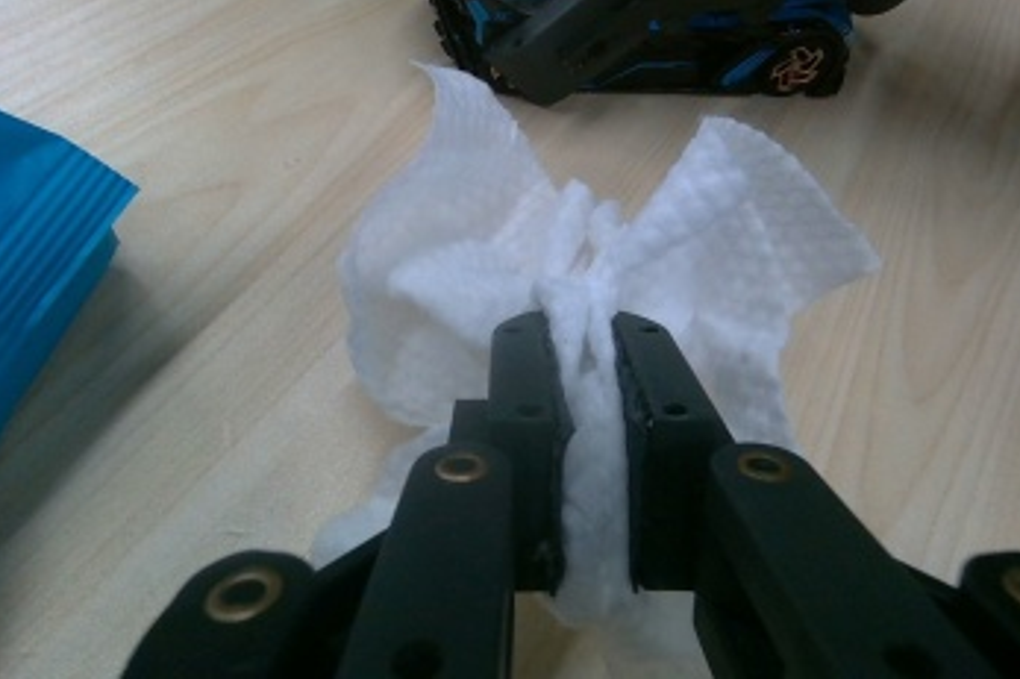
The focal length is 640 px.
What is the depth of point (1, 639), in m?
0.105
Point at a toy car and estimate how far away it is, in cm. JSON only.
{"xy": [712, 42], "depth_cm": 19.0}
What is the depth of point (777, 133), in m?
0.202
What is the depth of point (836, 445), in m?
0.149
